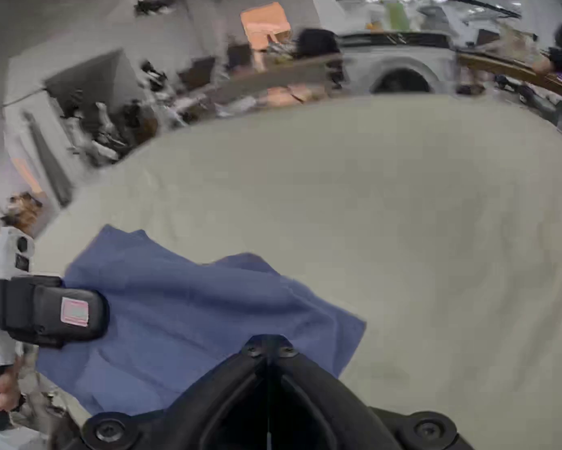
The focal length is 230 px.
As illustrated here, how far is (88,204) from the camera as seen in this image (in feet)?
2.218

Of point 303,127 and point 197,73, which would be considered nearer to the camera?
point 303,127

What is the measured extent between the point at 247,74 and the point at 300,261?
1100 mm

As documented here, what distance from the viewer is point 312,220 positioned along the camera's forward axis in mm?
285

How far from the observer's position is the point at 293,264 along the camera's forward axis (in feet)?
0.787

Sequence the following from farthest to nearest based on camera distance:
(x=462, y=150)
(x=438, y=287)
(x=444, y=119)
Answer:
(x=444, y=119) → (x=462, y=150) → (x=438, y=287)

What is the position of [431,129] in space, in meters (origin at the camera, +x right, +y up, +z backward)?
(0.344, 0.219, -0.426)

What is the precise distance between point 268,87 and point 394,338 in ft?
4.096

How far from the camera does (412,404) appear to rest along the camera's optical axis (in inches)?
4.34

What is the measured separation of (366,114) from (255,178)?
417 millimetres

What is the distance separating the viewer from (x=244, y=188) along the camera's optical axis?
392mm

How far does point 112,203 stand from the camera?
567 millimetres

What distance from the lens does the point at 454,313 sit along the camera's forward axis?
150 mm

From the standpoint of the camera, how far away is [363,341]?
0.159 m

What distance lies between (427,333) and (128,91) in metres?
5.765

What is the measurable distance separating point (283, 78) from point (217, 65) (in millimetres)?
515

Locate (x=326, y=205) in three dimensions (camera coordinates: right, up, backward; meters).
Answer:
(0.061, 0.027, -0.302)

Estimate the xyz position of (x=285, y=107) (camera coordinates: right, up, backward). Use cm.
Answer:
(2.6, 50.8, -91.6)

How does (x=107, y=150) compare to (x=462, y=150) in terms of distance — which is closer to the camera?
(x=462, y=150)

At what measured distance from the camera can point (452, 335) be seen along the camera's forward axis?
0.137 meters

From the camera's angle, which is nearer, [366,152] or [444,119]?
[366,152]

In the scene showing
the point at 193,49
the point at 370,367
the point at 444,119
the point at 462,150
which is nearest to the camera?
the point at 370,367

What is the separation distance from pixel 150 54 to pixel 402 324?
590.4 cm
